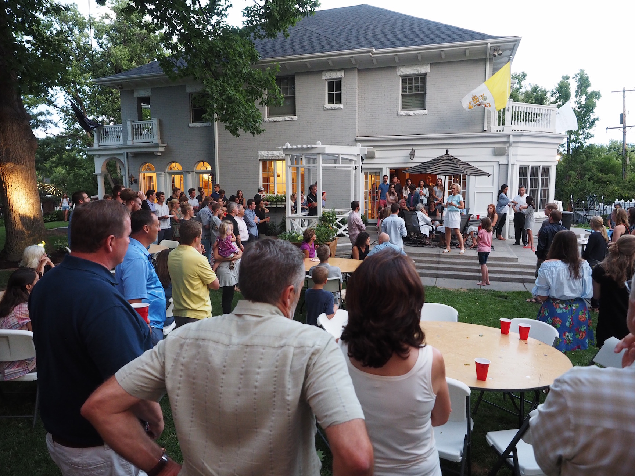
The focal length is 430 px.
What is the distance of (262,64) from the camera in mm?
16172

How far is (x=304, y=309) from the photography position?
25.3ft

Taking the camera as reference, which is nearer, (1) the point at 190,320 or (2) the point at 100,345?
(2) the point at 100,345

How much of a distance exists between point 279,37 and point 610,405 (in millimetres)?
18993

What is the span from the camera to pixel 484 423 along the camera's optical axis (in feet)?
13.0

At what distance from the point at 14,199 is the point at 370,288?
1147 cm

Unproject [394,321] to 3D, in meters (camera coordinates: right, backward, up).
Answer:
(0.33, -1.83, -0.36)

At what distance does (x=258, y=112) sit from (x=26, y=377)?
10.3 meters

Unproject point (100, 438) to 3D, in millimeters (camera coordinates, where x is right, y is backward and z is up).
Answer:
(-966, -1908, -892)

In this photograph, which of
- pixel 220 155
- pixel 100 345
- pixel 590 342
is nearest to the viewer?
pixel 100 345

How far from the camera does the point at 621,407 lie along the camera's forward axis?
1188 millimetres

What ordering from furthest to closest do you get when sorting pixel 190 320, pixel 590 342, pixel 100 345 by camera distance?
1. pixel 590 342
2. pixel 190 320
3. pixel 100 345

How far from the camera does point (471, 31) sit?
14.6 meters

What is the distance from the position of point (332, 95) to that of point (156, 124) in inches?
296

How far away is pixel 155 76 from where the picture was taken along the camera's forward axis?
1734 cm

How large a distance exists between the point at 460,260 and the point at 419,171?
3.12 meters

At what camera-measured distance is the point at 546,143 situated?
14.7 meters

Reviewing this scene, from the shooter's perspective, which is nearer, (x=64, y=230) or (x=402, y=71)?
(x=402, y=71)

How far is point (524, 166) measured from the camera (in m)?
14.6

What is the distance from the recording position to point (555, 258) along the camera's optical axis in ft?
15.4

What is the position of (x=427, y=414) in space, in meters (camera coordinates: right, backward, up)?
(0.49, -1.90, -0.78)

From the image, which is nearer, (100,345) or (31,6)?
(100,345)

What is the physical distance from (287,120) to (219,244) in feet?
36.3
